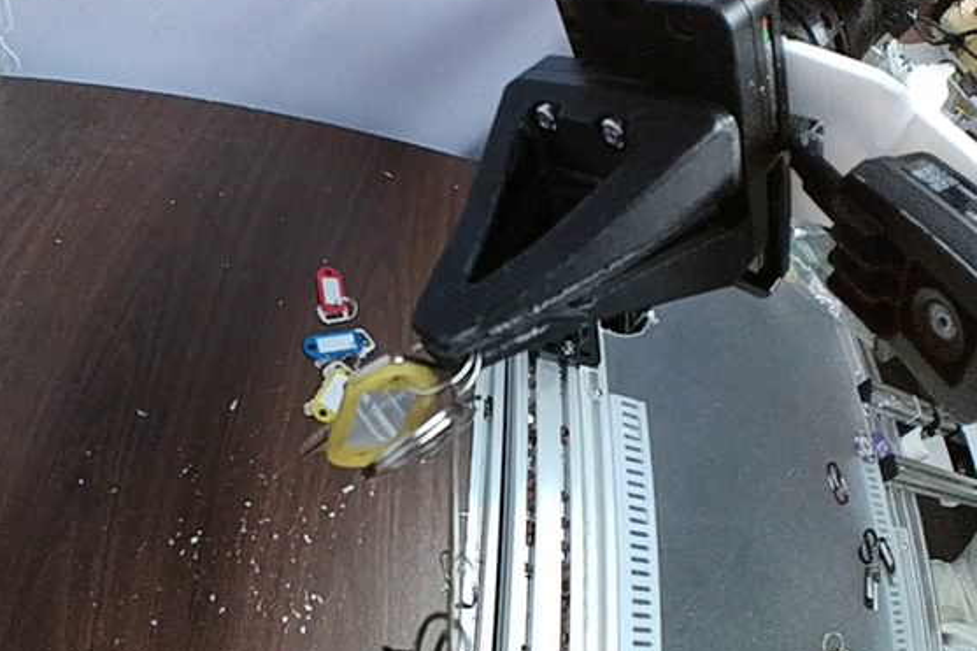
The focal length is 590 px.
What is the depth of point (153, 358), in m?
0.41
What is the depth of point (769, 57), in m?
0.10
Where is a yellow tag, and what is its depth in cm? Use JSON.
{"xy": [386, 402], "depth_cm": 12.7}
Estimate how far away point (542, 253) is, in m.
0.12
